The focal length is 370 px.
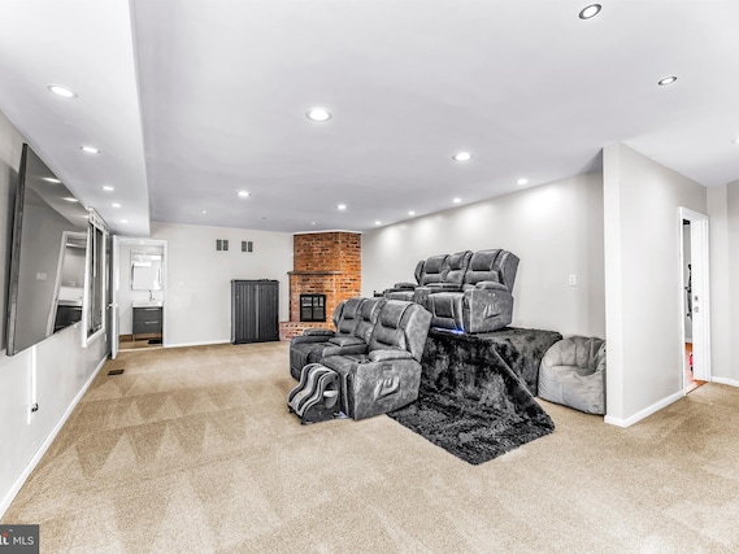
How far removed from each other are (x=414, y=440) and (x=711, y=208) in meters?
4.69

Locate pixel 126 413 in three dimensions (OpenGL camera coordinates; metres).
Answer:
(-2.35, -1.32, -3.53)

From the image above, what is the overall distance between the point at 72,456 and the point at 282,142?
2885 millimetres

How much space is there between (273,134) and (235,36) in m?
1.19

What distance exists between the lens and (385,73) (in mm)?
2138

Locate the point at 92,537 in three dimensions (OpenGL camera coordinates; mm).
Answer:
(-1370, -1291, -1806)

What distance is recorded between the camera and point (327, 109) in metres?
2.58

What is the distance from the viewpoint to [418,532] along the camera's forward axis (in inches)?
72.9

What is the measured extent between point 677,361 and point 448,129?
11.4 ft

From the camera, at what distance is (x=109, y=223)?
5.51m

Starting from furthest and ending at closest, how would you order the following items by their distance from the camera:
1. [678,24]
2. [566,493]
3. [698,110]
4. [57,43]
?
[698,110] > [566,493] > [678,24] > [57,43]

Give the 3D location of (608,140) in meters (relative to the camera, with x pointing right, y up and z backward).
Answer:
(2.05, 1.17, -3.19)

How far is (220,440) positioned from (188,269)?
528 cm

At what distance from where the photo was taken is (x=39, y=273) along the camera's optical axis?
2.20 metres

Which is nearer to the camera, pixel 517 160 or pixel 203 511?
pixel 203 511

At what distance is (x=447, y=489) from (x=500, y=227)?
378cm

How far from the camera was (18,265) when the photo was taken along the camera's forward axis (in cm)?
191

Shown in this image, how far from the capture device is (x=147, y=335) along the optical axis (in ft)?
26.2

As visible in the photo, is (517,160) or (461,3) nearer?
(461,3)

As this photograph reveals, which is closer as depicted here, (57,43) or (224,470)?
(57,43)

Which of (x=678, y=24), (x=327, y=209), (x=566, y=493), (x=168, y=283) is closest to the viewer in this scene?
(x=678, y=24)

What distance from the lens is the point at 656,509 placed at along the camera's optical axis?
205 centimetres

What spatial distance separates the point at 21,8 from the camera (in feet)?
4.23
